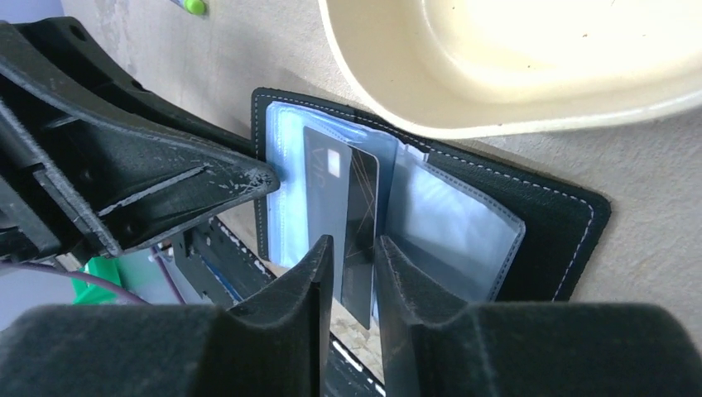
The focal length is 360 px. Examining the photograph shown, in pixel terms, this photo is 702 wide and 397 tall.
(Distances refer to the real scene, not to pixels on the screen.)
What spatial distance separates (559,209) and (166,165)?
15.8 cm

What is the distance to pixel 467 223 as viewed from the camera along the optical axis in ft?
0.420

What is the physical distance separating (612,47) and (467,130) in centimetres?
4.9

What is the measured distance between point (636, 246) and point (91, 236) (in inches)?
8.13

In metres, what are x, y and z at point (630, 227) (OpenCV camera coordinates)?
(0.077, 0.007, 0.100)

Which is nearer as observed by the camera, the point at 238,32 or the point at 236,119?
the point at 238,32

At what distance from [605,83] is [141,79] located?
372mm

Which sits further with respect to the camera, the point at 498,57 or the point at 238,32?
the point at 238,32

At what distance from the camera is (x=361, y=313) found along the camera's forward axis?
0.173 metres

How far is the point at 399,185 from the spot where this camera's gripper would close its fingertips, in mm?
30

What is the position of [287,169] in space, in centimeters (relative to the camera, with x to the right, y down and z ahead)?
(-3.5, -1.7, 18.0)

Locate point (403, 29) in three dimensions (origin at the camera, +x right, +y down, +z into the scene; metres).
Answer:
(0.014, -0.055, 0.113)

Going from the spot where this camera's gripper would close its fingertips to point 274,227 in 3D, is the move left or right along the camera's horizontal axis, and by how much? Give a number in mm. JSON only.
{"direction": "left", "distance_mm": 44}

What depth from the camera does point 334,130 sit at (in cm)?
15.5

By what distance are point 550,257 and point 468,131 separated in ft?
0.203

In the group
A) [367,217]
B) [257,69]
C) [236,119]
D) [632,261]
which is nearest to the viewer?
[632,261]

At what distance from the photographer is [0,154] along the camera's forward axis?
5.48 inches

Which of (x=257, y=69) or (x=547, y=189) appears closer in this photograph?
(x=547, y=189)

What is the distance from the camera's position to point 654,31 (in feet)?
0.276

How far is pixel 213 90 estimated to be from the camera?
0.242m

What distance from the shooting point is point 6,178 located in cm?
13.8

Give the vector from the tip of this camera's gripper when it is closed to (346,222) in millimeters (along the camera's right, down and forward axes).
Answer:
(-3, -7, 13)

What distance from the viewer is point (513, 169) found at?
114 millimetres

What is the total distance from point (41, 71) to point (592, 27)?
18.4 centimetres

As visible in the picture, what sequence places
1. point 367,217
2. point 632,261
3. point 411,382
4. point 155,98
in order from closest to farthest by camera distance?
1. point 411,382
2. point 632,261
3. point 367,217
4. point 155,98

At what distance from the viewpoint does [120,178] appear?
0.161 metres

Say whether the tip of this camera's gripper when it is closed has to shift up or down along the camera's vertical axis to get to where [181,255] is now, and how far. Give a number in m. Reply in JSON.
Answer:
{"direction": "down", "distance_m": 0.041}
